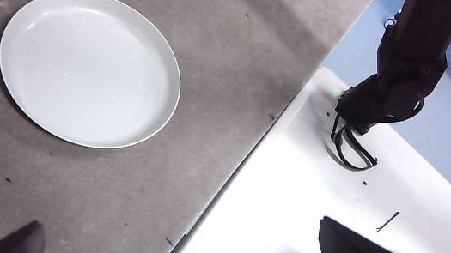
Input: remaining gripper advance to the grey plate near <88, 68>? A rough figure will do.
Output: I'd say 0.31 m.
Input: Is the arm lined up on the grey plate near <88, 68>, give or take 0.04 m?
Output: no
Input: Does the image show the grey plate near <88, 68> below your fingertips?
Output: No.
